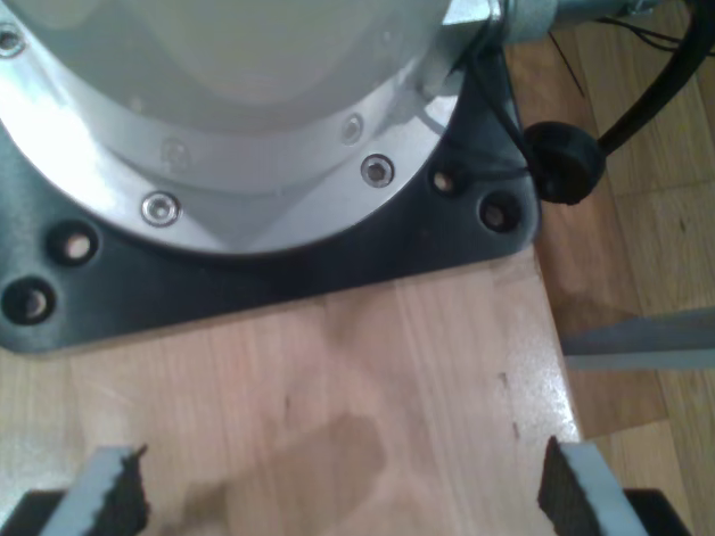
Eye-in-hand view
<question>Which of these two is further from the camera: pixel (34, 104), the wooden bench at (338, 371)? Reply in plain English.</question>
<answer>Of pixel (34, 104) and the wooden bench at (338, 371), the one farther from the camera is the wooden bench at (338, 371).</answer>
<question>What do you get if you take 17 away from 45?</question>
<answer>28</answer>
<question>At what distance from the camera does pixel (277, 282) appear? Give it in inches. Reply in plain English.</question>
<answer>Relative to the camera, pixel (277, 282) sits at a depth of 6.4 inches.</answer>
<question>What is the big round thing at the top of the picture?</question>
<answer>It looks like the silvery metal base of a robot arm, held down with bolts.</answer>
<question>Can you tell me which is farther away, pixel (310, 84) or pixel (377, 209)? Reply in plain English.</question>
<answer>Between pixel (310, 84) and pixel (377, 209), the more distant from the lens is pixel (377, 209).</answer>
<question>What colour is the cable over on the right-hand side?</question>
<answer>Black</answer>
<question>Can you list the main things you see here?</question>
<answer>Robot base, mounting plate, bolts, cables, wooden table, floor, gripper fingers</answer>
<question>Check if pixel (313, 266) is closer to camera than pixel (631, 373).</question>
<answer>Yes.</answer>
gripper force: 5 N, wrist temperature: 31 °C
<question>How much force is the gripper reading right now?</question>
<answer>5 N</answer>
